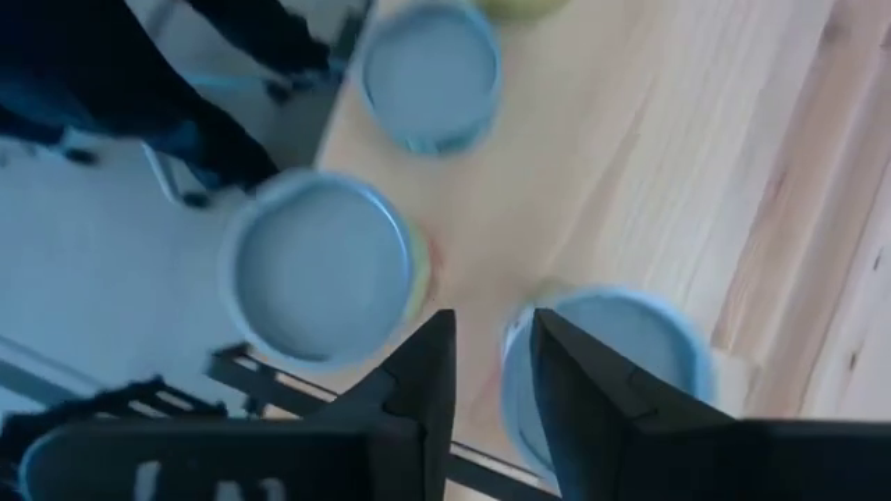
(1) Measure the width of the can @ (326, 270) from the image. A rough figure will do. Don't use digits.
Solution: Seven centimetres
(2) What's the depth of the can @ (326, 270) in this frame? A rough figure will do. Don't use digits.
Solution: Fifteen centimetres
